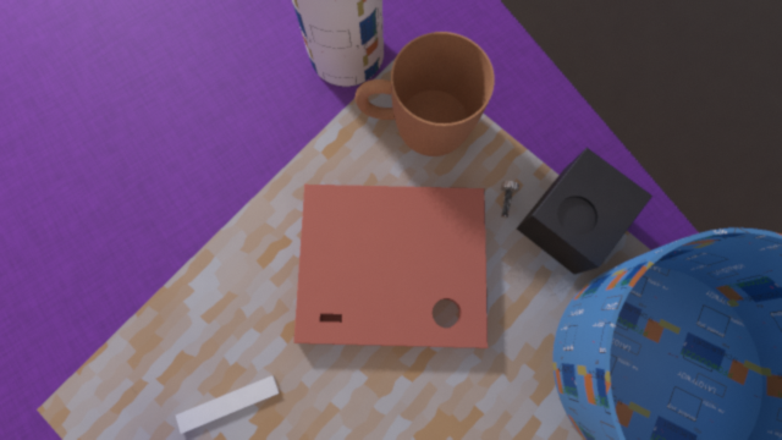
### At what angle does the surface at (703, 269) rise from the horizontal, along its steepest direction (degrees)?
85 deg.

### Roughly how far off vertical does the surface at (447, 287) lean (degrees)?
90 deg.

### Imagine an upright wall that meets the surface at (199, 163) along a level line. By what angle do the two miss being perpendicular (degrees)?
0 deg.

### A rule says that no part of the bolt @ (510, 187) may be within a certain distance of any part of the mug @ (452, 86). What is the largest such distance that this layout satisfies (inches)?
1.8 inches.

